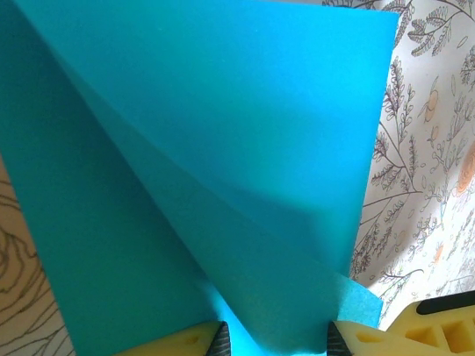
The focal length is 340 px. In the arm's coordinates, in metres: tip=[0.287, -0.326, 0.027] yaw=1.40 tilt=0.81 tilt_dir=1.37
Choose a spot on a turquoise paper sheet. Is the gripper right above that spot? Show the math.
Turquoise paper sheet: pixel (185, 142)
Where the gripper would land: (276, 335)
Gap right in the image ≈ -0.012 m
Gap up in the image ≈ 0.055 m
Image right, in the arm's axes = (cos(yaw), sin(yaw)) = (cos(1.40), sin(1.40)) = (0.170, 0.985)
Image up, in the arm's axes = (-sin(yaw), cos(yaw)) = (-0.985, 0.170)
Move = gap right * image right + gap up * image up = -0.012 * (0.170, 0.985) + 0.055 * (-0.985, 0.170) = (-0.056, -0.002) m
Target = tip + move = (0.287, -0.326) + (-0.056, -0.002) = (0.231, -0.328) m
Distance to move = sqrt((-0.056)^2 + (-0.002)^2) = 0.056 m
Lined up (within 0.02 m)? 0.056 >= 0.02, so no
